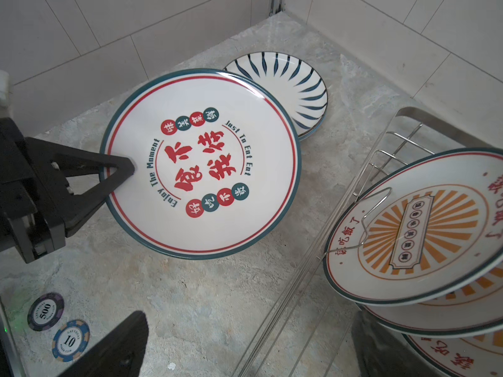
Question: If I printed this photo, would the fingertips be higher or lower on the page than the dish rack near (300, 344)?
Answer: higher

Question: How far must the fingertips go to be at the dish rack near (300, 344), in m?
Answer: 0.209 meters

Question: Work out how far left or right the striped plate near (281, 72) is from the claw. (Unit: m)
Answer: 0.078 meters to the right

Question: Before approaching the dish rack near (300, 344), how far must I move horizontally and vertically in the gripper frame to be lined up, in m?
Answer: 0.071 meters to the right, 0.172 meters down

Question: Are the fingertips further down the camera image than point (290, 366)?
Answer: no

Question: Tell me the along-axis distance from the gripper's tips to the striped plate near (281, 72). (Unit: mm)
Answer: 414 millimeters

